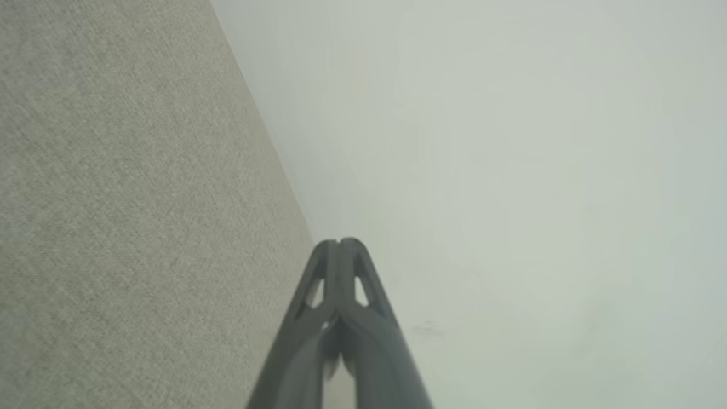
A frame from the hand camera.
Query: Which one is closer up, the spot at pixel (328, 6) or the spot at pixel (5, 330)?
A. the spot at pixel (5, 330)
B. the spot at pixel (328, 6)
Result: A
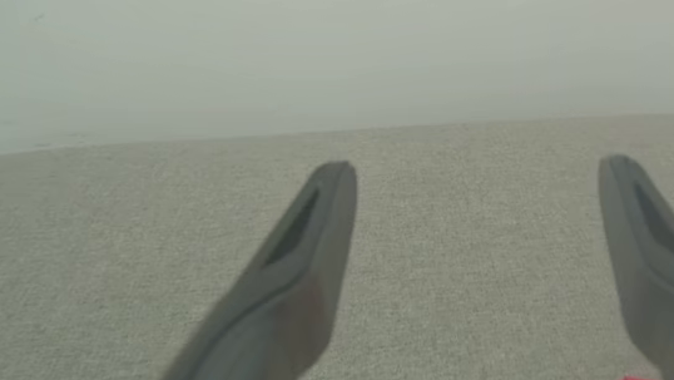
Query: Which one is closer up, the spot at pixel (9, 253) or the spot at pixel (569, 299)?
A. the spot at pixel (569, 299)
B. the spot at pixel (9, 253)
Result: A
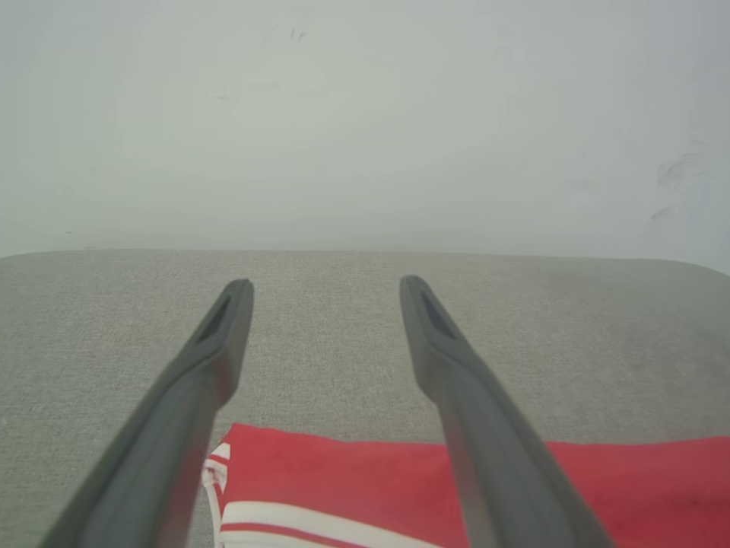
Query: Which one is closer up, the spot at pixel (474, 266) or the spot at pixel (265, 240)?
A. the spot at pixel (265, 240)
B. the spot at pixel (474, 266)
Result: B
